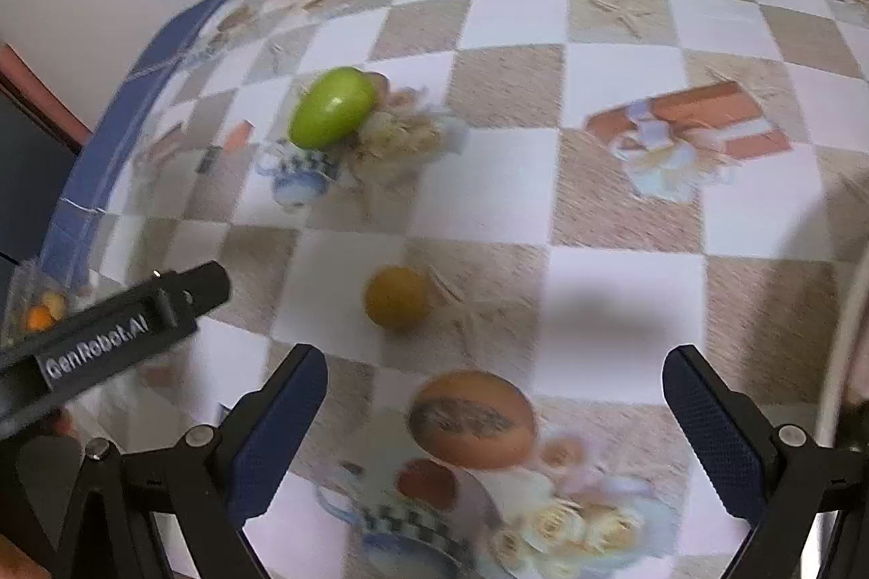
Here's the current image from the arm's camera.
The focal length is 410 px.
(1) If a scanner read this picture from top to bottom, which of the small round yellow-brown fruit at (398, 293) or the green fruit at (342, 98) would get scanned last?
Solution: the small round yellow-brown fruit
(2) If the picture were flipped upside down, would the small round yellow-brown fruit at (398, 293) be above the green fruit at (342, 98)?
Solution: yes
